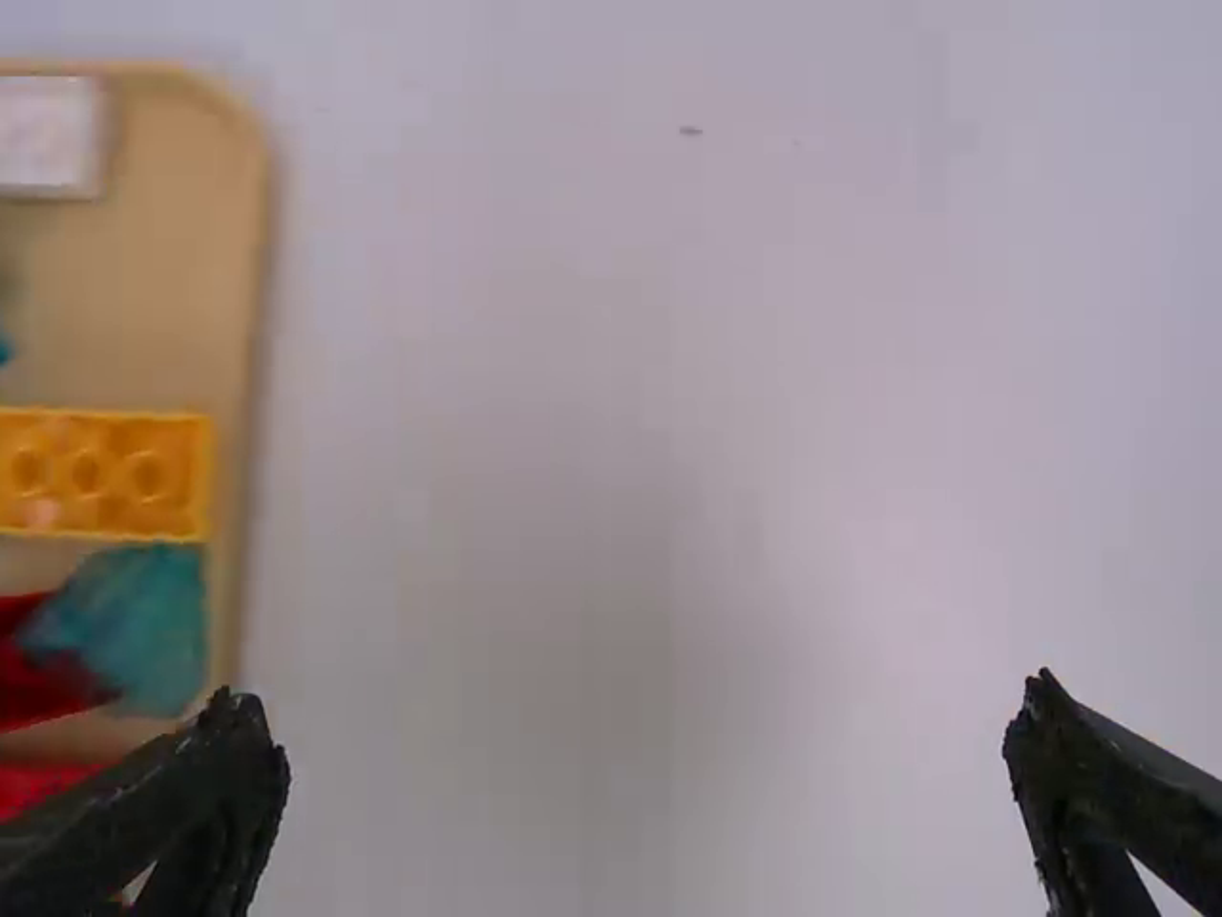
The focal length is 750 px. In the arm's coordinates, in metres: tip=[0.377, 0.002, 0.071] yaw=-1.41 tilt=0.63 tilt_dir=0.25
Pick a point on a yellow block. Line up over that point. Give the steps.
Yellow block: pixel (107, 476)
Going straight down, the gripper lands at: (657, 663)
Offset right in the image ≈ -0.136 m
Offset up in the image ≈ 0.047 m
Image right, in the arm's axes = (cos(yaw), sin(yaw)) = (cos(-1.41), sin(-1.41)) = (0.160, -0.987)
Image up, in the arm's axes = (-sin(yaw), cos(yaw)) = (0.987, 0.160)
Move = offset right * image right + offset up * image up = -0.136 * (0.160, -0.987) + 0.047 * (0.987, 0.160) = (0.025, 0.142) m
Target = tip + move = (0.377, 0.002) + (0.025, 0.142) = (0.402, 0.144) m
Distance to move = sqrt(0.025^2 + 0.142^2) = 0.144 m
Already lined up (within 0.02 m)? 0.144 >= 0.02, so no
